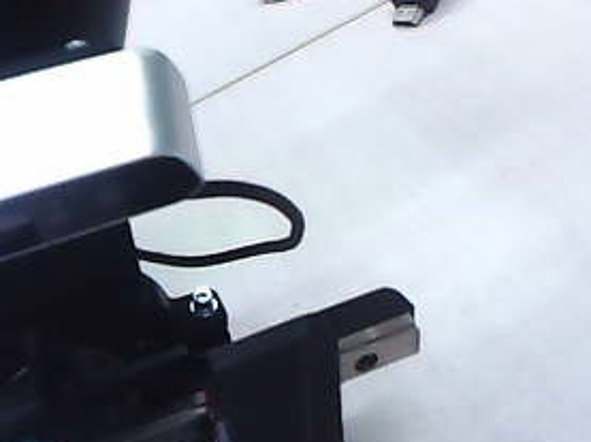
Prompt: How far does the point at (566, 263) sit from the point at (397, 52) in centimeters?
Response: 15.8 cm

Prompt: Estimate the real-world distance between the point at (257, 24) and the point at (154, 351). Measure in centimeters.
Response: 30.2 cm

Prompt: From this vantage point, how far off is the point at (203, 48) in centimeters?
Response: 50.0 cm

Prompt: Where along the depth axis is the point at (154, 351), counting from the camera in centimeters?
Response: 22.6 cm

Prompt: distance from camera to the point at (397, 52) in centimeters?
Response: 43.1 cm

